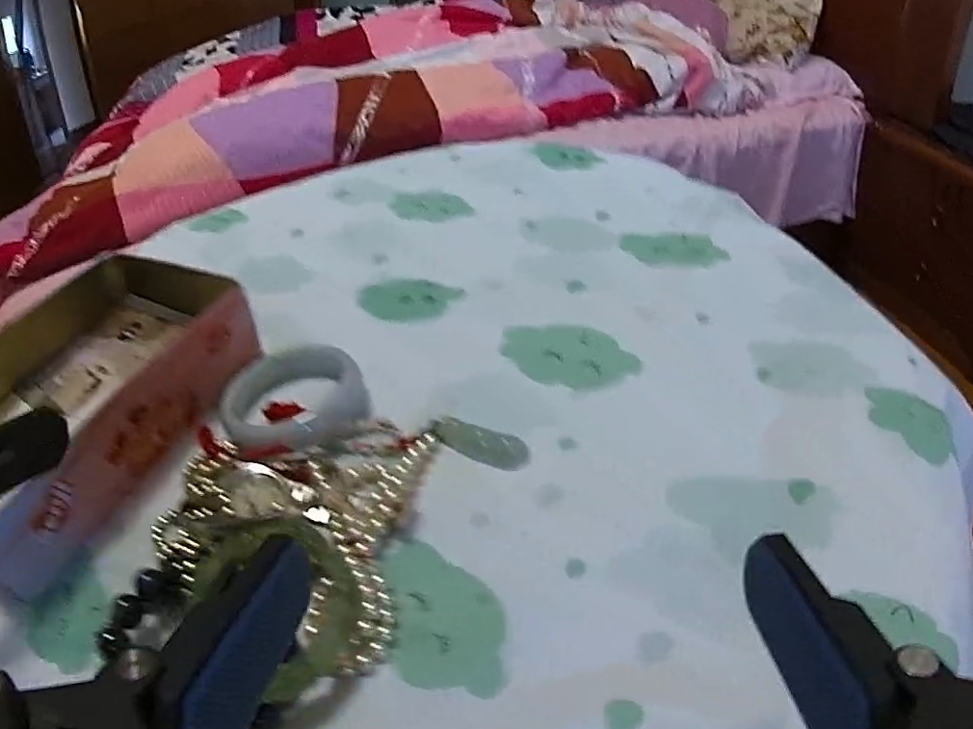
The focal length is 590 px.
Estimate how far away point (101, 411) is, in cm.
21.2
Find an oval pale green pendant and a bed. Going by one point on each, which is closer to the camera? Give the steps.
Oval pale green pendant: pixel (489, 446), depth ≈ 25.5 cm
Bed: pixel (446, 90), depth ≈ 97.0 cm
Compare the depths: 25.5 < 97.0
Closer: oval pale green pendant
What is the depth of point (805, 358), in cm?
27.9
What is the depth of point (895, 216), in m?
1.19
